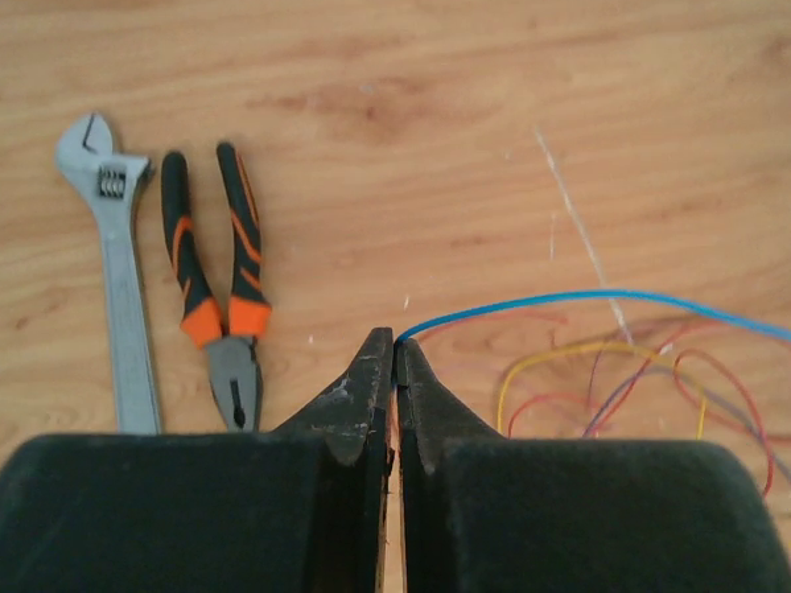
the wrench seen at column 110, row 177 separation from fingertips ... 0.283 metres
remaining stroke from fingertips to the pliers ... 0.071 metres
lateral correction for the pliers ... left
